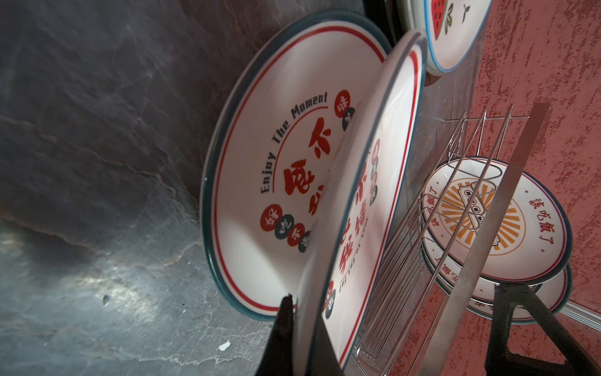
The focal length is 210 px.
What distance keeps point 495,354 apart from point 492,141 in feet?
1.714

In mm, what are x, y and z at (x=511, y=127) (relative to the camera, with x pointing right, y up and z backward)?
(476, 124, -469)

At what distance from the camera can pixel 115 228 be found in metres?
0.091

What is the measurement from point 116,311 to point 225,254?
0.057 m

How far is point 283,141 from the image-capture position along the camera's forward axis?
0.403 ft

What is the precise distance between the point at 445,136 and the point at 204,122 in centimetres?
44.3

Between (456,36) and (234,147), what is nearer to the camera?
(234,147)

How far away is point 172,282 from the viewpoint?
115 millimetres

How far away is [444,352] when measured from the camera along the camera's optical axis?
0.568 ft

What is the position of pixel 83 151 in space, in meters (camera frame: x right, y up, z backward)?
(-0.079, 0.012, -0.078)

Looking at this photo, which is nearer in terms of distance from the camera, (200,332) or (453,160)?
(200,332)

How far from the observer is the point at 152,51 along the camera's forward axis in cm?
8.3

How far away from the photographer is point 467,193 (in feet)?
1.074

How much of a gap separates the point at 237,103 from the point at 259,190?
4.8cm

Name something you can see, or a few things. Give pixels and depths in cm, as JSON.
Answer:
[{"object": "matching plate", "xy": [266, 163], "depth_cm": 11.7}, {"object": "red-lettered plate", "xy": [374, 195], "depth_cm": 19.7}]

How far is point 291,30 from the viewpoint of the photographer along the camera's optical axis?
0.095m

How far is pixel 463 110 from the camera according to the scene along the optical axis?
43.3 centimetres

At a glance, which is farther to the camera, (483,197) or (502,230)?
(483,197)
